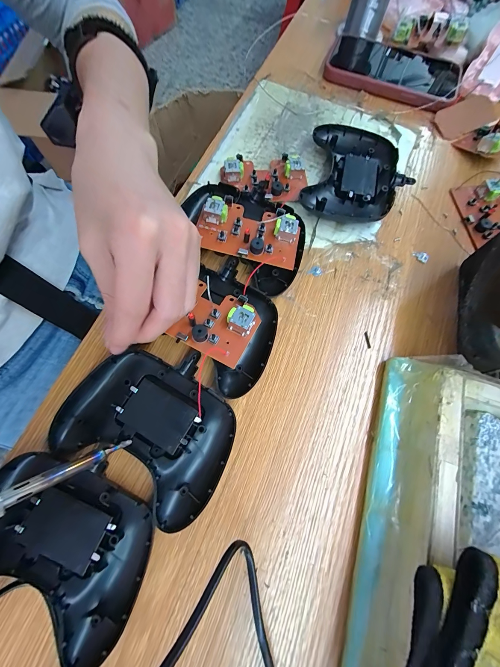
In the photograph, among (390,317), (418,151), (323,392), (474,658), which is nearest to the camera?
(474,658)

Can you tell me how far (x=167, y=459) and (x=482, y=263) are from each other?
0.316m

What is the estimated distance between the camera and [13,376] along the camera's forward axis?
280 mm

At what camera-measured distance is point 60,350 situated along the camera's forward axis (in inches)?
11.24

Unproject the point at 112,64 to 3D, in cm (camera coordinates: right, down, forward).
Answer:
(-10.4, -20.3, 20.4)

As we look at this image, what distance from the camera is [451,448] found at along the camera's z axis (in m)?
0.175

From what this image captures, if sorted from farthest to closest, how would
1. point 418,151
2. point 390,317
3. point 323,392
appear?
point 418,151 → point 390,317 → point 323,392

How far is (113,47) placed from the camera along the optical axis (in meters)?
0.207

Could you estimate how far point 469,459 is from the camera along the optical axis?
191mm

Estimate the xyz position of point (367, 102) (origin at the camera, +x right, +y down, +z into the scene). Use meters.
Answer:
(0.154, -0.302, 0.352)

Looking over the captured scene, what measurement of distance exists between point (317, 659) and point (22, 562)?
19.7 centimetres

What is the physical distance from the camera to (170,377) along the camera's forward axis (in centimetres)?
21.3

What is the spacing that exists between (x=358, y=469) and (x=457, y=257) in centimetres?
23.1

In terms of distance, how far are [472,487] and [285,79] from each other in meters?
0.476

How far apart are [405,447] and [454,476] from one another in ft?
0.108

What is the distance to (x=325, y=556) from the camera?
0.188 metres

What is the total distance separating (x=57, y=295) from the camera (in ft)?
0.884

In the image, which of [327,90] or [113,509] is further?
[327,90]

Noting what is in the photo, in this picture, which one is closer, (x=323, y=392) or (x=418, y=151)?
(x=323, y=392)

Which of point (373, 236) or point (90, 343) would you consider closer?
point (90, 343)

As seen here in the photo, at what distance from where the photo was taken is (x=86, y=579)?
0.173 m

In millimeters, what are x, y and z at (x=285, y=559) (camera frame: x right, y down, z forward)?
(25, 157, 187)

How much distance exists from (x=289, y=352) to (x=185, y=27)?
2263 mm
